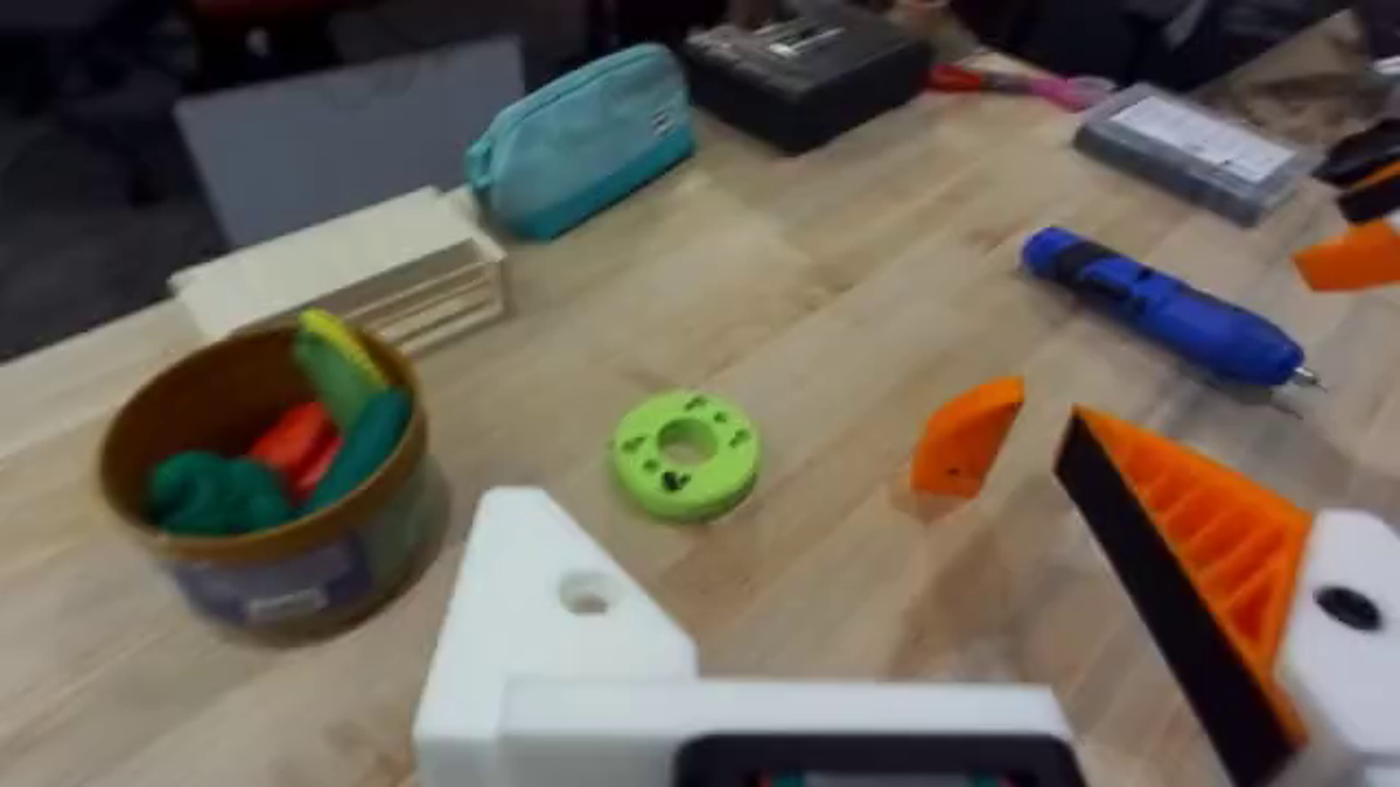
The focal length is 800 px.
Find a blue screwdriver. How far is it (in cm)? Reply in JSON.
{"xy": [1217, 335], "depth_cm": 56.0}
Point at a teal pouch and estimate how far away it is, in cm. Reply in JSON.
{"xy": [572, 149], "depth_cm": 64.1}
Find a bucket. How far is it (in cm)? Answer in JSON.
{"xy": [298, 578], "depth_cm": 35.4}
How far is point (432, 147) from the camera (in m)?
1.561
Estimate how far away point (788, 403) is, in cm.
53.8
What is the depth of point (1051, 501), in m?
0.491
